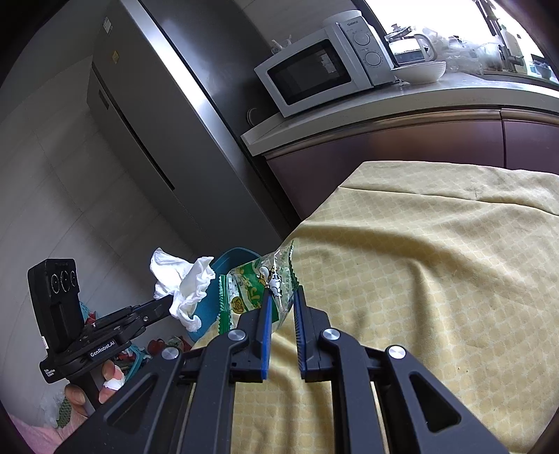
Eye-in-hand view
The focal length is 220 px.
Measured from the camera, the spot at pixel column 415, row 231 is 0.181 meters away.
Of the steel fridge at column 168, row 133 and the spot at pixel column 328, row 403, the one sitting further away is the steel fridge at column 168, row 133.
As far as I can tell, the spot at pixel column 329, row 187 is 0.634 meters from the camera.
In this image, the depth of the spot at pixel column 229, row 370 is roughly 0.061 meters.
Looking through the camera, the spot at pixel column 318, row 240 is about 0.261 meters away.
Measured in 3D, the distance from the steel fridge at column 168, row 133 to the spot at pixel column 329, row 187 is 0.623 meters.
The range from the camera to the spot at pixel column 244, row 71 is 0.650 meters.
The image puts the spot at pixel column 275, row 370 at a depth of 0.161 meters.
